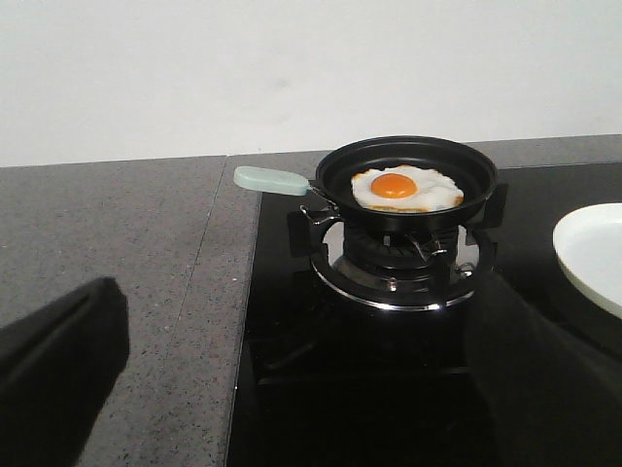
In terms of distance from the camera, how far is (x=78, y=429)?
0.078m

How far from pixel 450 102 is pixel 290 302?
1.356ft

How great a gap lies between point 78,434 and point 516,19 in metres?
0.691

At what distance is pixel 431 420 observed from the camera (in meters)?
0.321

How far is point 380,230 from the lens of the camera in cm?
40.3

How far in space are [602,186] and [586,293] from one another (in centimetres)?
23.3

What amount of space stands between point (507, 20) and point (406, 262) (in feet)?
1.308

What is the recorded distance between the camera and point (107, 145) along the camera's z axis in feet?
2.299

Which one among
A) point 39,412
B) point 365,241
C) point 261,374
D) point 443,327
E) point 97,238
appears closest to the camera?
point 39,412

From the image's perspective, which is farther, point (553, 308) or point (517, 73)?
point (517, 73)

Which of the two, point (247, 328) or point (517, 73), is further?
point (517, 73)

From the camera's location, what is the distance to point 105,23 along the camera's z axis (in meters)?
0.611

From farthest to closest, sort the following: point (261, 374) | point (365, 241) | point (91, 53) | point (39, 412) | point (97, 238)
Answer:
point (91, 53) → point (97, 238) → point (365, 241) → point (261, 374) → point (39, 412)

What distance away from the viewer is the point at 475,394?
1.106 ft

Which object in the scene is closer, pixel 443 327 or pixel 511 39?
pixel 443 327

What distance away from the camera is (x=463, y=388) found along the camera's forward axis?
1.122 ft

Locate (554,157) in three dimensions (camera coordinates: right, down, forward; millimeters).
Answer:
(335, -76, 663)

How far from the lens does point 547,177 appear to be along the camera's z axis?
23.85 inches

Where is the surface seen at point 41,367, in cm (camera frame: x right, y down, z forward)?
(-4.0, 2.3, 7.1)

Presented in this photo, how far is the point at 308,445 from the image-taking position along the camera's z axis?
1.019 ft

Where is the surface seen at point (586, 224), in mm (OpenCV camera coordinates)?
(277, 12, 484)

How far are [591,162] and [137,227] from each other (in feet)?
1.931

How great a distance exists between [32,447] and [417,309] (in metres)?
0.365
